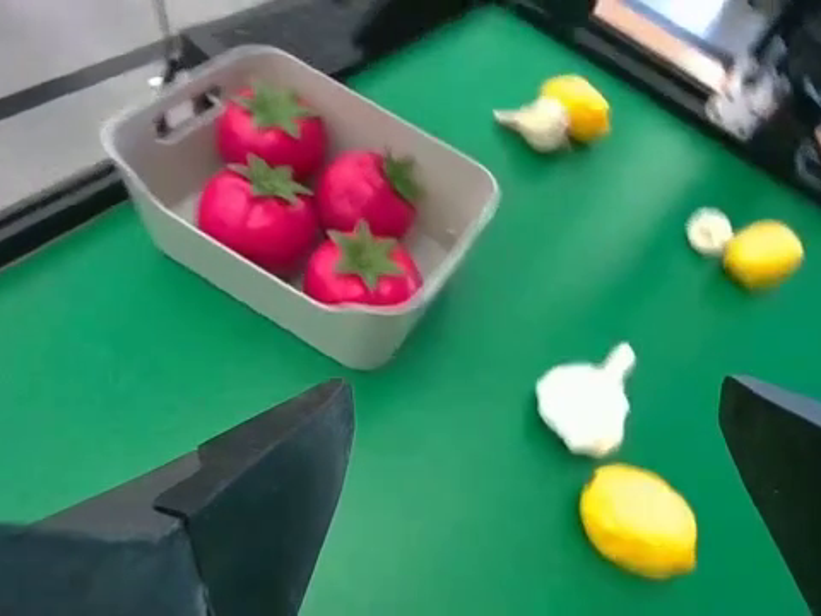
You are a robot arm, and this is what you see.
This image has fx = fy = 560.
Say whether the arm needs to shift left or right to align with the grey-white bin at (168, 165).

Left

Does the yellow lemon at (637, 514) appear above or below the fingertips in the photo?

Below

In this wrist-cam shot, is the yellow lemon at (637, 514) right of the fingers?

Yes

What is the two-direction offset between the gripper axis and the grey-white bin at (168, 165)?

206 millimeters to the left; 26 millimeters up

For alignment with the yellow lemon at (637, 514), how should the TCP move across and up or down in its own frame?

73 millimeters to the right; 149 millimeters down

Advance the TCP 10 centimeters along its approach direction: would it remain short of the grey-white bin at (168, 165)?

Yes

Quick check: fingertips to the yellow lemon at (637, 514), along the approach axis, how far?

149 millimeters

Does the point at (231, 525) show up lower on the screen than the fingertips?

Yes

